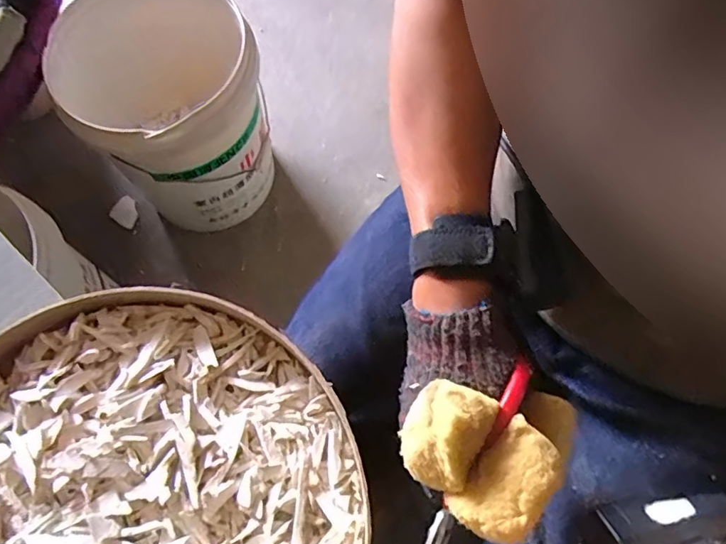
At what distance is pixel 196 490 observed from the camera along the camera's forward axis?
33.1 cm

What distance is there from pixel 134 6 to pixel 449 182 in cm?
68.2

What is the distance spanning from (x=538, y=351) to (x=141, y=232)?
0.814 m

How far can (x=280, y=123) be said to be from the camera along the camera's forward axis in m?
1.029

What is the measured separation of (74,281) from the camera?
0.727 m

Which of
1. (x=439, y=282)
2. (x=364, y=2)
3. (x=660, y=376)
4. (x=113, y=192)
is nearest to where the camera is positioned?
(x=439, y=282)

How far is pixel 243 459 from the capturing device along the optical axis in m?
0.345

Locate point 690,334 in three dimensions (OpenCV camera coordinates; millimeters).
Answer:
(227, 43, 373)

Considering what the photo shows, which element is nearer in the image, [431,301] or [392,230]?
[431,301]

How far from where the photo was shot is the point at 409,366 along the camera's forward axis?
1.064 ft

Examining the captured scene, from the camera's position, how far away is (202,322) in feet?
1.234

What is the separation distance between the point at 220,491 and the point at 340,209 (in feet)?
2.379

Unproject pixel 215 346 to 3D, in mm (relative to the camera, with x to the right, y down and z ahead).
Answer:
(-106, 54, 376)

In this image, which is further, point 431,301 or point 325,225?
point 325,225

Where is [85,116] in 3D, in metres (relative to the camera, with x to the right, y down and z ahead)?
(-0.449, -0.252, 0.842)

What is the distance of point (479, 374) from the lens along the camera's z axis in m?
0.286

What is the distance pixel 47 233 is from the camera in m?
0.723

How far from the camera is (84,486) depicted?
1.045 feet

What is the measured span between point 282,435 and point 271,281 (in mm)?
634

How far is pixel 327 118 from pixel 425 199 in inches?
31.29

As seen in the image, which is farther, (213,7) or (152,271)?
(152,271)

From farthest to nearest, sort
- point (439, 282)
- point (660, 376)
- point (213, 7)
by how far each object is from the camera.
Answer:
point (213, 7), point (660, 376), point (439, 282)

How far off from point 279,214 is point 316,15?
1.411 ft
